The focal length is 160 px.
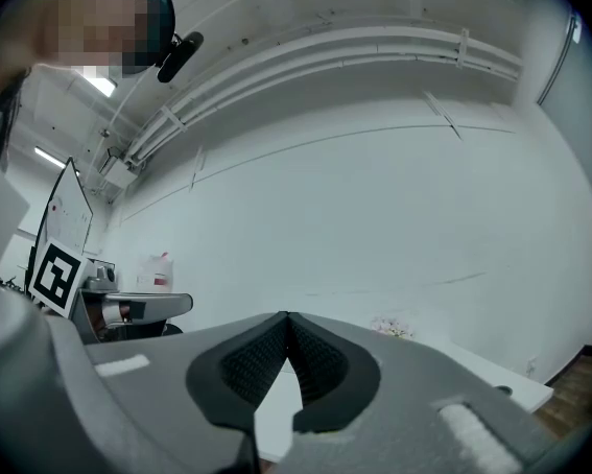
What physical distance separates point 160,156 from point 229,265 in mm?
2688

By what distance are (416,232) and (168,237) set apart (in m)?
1.992

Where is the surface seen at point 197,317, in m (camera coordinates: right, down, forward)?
(-0.720, 0.601, 0.969)

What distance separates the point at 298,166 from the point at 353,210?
1.626 ft

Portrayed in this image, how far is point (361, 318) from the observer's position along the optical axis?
2.269ft

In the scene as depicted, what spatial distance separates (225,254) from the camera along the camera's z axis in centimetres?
103.4

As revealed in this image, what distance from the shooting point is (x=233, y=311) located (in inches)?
35.49

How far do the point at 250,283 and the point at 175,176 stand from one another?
5.643ft

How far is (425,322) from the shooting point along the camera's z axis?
587 mm

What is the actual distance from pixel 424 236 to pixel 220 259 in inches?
49.11

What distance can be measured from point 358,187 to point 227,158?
4.012 ft

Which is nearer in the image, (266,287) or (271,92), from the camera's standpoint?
(266,287)

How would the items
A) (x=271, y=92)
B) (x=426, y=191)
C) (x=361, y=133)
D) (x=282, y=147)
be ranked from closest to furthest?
(x=426, y=191), (x=361, y=133), (x=282, y=147), (x=271, y=92)

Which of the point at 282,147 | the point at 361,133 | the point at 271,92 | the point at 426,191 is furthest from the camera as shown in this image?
the point at 271,92

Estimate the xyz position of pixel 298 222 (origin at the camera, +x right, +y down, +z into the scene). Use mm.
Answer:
(13, -84, 931)

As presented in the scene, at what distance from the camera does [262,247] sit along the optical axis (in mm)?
957

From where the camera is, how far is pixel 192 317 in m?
0.983

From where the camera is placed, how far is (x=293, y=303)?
2.671ft

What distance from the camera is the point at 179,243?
1232 mm

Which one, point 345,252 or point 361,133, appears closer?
point 345,252

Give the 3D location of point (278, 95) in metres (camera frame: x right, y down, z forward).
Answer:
(-0.185, -1.617, 1.439)

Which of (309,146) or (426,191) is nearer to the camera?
(426,191)

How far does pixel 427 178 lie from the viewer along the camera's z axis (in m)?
0.753
